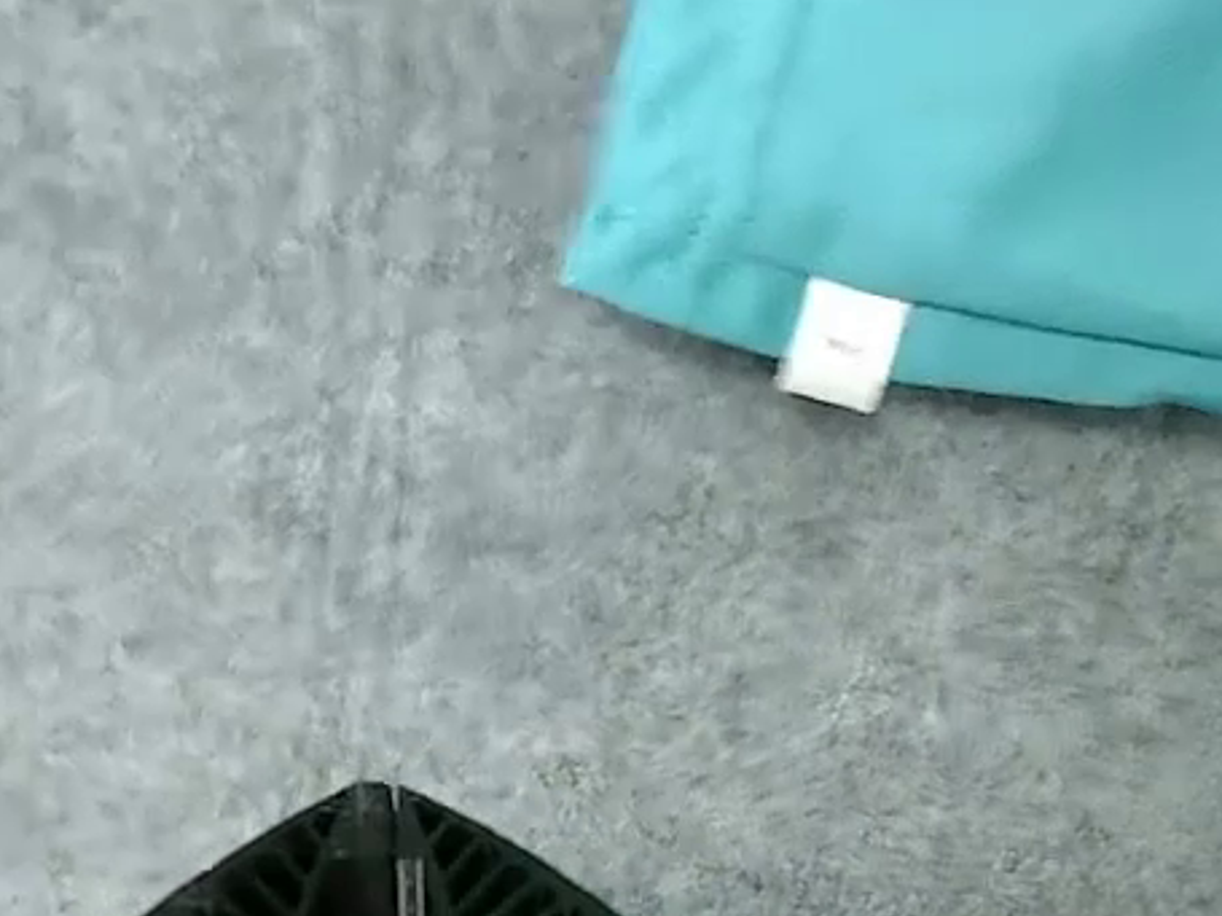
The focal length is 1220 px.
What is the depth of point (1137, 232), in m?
0.180
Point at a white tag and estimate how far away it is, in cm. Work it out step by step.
Position in the image: (841, 347)
Opposite edges: (824, 402), (859, 292)
Size in the image = sqrt((859 - 824)**2 + (402 - 292)**2) = 115 px
Real size ~ 1.6 cm
Depth = focal length * real size / size in the image = 1220 * 1.6 / 115 = 17.0 cm
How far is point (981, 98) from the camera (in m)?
0.174
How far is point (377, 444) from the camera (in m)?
0.196
